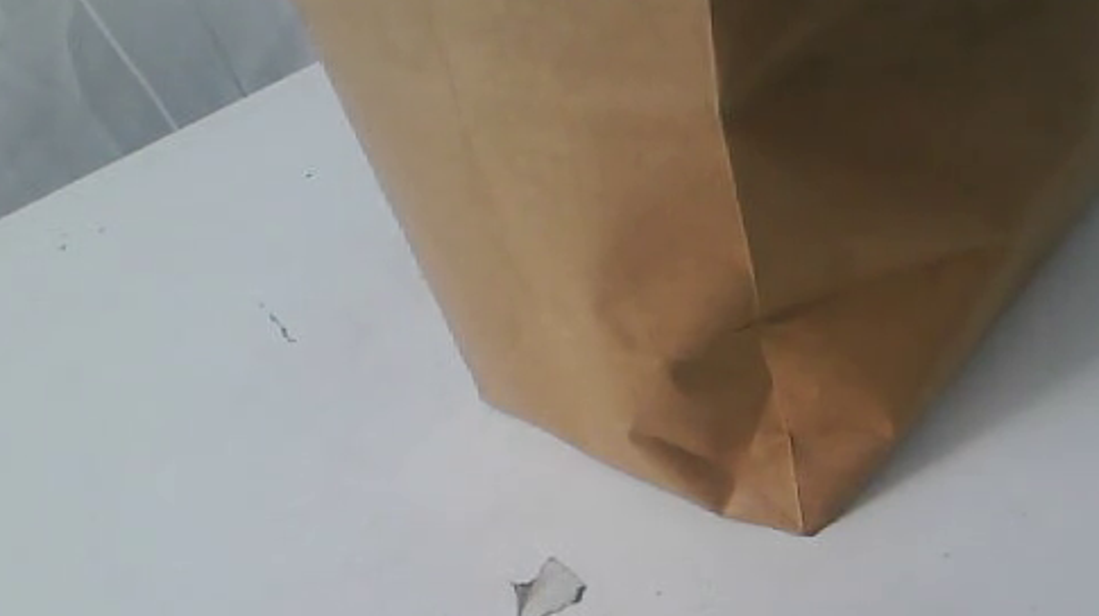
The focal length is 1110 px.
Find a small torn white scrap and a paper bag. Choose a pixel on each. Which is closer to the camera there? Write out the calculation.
Small torn white scrap: at (556, 587), depth ≈ 32.2 cm
Paper bag: at (723, 198), depth ≈ 22.8 cm
Depths: 22.8 < 32.2
Answer: paper bag
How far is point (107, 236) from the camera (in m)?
0.573
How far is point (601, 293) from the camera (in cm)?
27.5
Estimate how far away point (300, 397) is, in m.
0.424
